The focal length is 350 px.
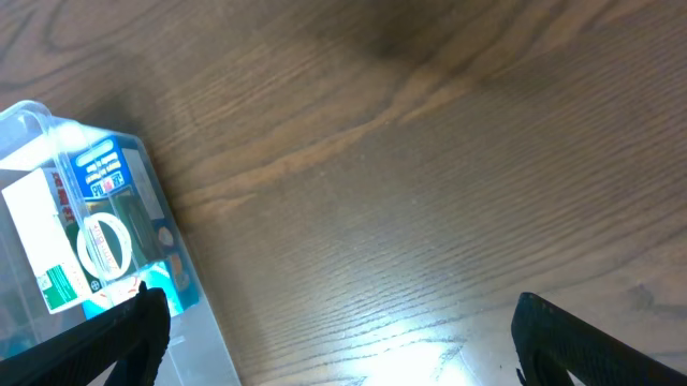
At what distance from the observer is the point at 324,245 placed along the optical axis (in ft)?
0.981

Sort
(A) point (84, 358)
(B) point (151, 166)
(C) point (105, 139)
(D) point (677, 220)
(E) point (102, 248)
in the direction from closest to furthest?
1. (A) point (84, 358)
2. (D) point (677, 220)
3. (E) point (102, 248)
4. (C) point (105, 139)
5. (B) point (151, 166)

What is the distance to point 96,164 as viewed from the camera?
0.305 metres

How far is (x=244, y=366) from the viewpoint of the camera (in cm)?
32.1

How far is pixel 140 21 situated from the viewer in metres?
0.334

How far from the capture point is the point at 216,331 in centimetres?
32.6

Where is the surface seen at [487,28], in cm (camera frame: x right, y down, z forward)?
(11.2, -12.4, 26.2)

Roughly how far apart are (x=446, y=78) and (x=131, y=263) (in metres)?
0.291

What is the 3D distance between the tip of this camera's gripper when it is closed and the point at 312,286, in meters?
0.215

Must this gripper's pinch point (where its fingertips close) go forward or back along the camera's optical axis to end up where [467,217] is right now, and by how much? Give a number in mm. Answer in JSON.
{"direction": "forward", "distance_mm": 176}

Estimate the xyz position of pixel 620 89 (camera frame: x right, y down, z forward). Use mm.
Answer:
(198, -72, 244)

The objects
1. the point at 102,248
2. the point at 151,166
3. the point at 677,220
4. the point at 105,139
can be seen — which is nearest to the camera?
the point at 677,220

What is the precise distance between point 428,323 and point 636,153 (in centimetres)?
19.5

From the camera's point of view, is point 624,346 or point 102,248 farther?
point 102,248

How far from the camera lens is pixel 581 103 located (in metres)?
0.250

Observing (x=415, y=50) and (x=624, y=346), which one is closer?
(x=624, y=346)

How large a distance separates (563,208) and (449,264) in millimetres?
92

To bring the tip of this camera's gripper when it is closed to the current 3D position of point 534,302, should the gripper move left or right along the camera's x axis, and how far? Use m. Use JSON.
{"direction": "right", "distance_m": 0.049}

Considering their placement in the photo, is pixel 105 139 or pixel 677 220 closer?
pixel 677 220

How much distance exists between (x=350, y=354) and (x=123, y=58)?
1.157 ft

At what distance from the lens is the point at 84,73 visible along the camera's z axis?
0.351m

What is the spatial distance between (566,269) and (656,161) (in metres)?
0.096

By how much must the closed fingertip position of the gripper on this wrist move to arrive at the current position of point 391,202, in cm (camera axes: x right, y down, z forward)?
(4.2, -2.6, 19.0)

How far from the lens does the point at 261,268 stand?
0.314 metres

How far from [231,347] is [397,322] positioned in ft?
0.520

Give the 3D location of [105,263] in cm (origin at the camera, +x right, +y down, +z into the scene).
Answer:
(-19.3, 5.9, 28.4)

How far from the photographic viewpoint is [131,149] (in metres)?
0.315
